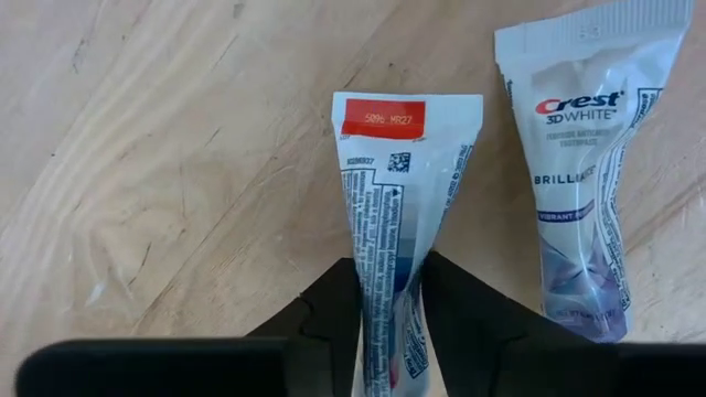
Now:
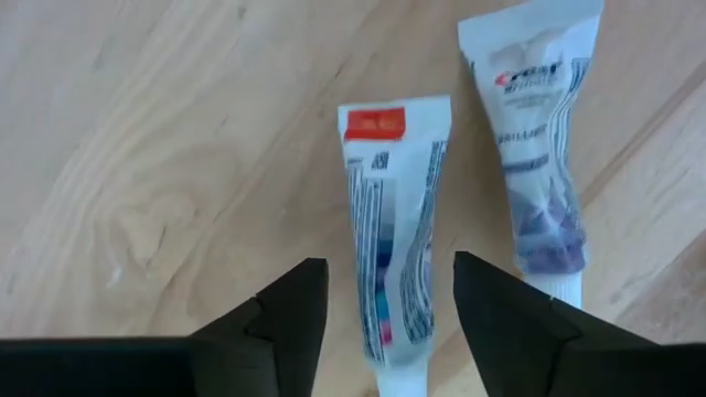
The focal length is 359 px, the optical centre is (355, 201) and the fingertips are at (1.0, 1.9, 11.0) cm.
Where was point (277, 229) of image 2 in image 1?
[271, 256]
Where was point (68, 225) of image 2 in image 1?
[43, 234]
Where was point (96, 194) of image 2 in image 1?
[73, 202]
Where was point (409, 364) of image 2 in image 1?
out of view
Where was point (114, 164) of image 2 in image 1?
[95, 172]
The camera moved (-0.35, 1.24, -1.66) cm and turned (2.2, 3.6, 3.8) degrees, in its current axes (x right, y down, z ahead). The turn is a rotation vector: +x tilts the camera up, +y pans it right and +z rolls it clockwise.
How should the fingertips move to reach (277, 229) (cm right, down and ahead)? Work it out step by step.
Same point in image 1: (271, 256)
Lens distortion: small
Without the rotation = (271, 256) rotated by (-2.2, -3.6, -3.8) degrees = (251, 278)
Disparity in y = 278 - 229 = 49 px
Pixels from centre = 278 - 201 = 77 px
Depth = (focal length * move down - pixels from centre * move ahead) / disparity = (359 * 1.24 - 77 * (-1.66)) / 49 = (445.16 - (-127.82)) / 49 = 572.98 / 49 = 11.7 cm
Right of the camera = (x - centre x) * depth / focal length = (277 - 355) * 11.7 / 359 = -2.5 cm
Down from the camera = (y - centre y) * depth / focal length = (229 - 201) * 11.7 / 359 = 0.9 cm
From the fingertips = (right, down, depth) - fingertips = (-2.5, 0.9, 11.7) - (1.0, 1.9, 11.0) = (-3.5, -1.0, 0.7) cm
Between the fingers? maybe
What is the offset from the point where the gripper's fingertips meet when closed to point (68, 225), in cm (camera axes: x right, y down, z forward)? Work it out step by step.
Same point in image 1: (43, 234)
Lens distortion: small
Without the rotation = (43, 234) rotated by (-2.2, -3.6, -3.8) degrees = (3, 273)
Disparity in x = 3 - 68 = -65 px
Pixels from centre = 3 - 355 = -352 px
Depth = (focal length * move right - pixels from centre * move ahead) / disparity = (359 * (-0.35) - (-352) * (-1.66)) / (-65) = (-125.65 - 584.32) / (-65) = -709.97 / (-65) = 10.9 cm
Right of the camera ≈ -8.9 cm
Down from the camera ≈ 0.7 cm
From the fingertips = (right, down, depth) - fingertips = (-8.9, 0.7, 10.9) - (1.0, 1.9, 11.0) = (-9.9, -1.2, -0.1) cm
Between the fingers? no
